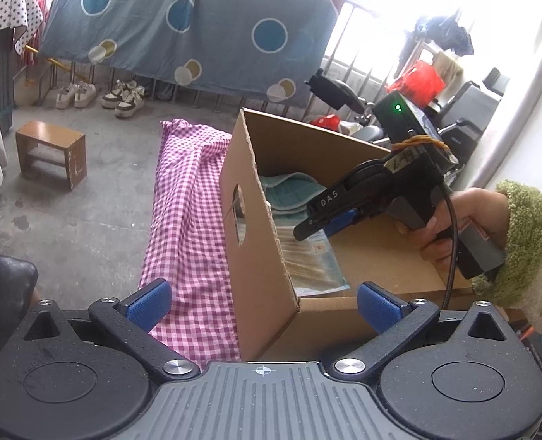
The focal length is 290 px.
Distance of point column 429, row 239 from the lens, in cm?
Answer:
22.0 cm
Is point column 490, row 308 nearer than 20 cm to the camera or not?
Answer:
Yep
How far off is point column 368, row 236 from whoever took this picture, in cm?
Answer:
42.2 cm
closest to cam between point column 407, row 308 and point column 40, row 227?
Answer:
Point column 407, row 308
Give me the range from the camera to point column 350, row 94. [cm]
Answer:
119.9 cm
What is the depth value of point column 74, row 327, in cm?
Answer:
7.2 cm
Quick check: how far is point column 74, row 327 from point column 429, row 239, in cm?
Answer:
24.7 cm
